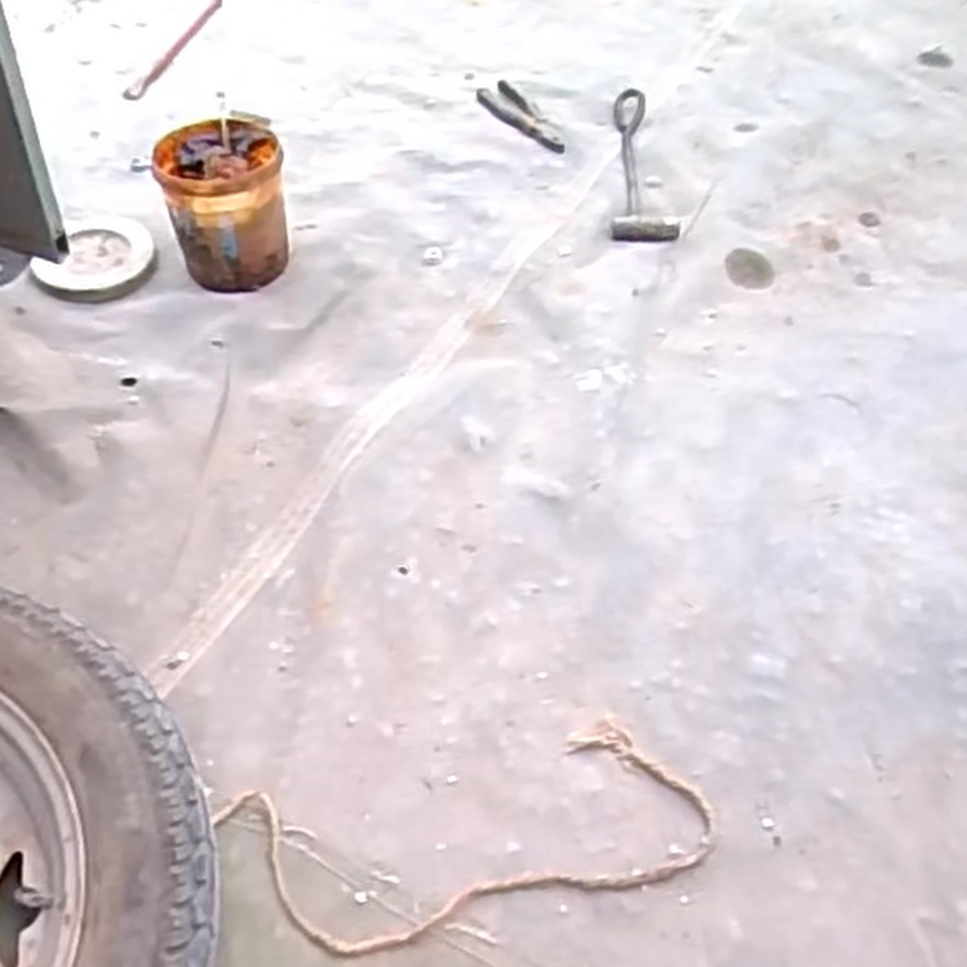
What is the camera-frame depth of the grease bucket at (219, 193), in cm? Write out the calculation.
Opposite edges: (227, 116), (226, 293)
Actual size parallel to the image plane ~ 17.7 cm
Size in pixels = sqrt((227 - 226)**2 + (293 - 116)**2) = 177 px
Focal length ~ 1040 px
Depth = focal length * actual size / size in pixels = 1040 * 17.7 / 177 = 104.0 cm
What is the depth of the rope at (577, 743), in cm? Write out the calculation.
Opposite edges: (271, 881), (700, 792)
Actual size parallel to the image plane ~ 28.3 cm
Size in pixels = sqrt((700 - 271)**2 + (881 - 792)**2) = 438 px
Depth = focal length * actual size / size in pixels = 1040 * 28.3 / 438 = 67.2 cm
